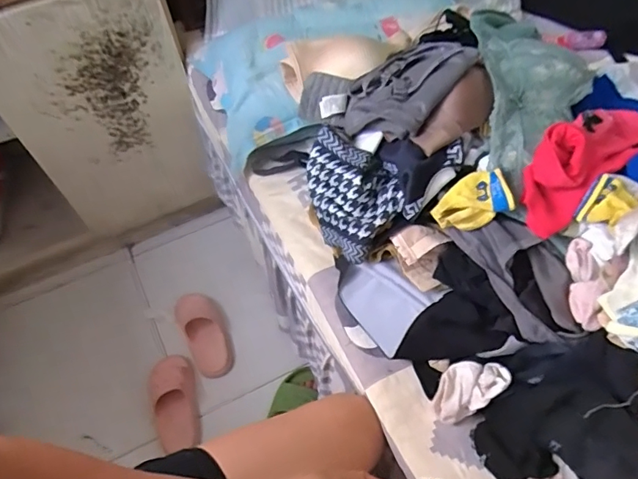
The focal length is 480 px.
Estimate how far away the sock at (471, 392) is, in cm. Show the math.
Edge pixels: (434, 412), (506, 367)
Real size ~ 10.2 cm
Size in pixels = sqrt((506 - 434)**2 + (412 - 367)**2) = 85 px
Depth = focal length * real size / size in pixels = 480 * 10.2 / 85 = 57.6 cm
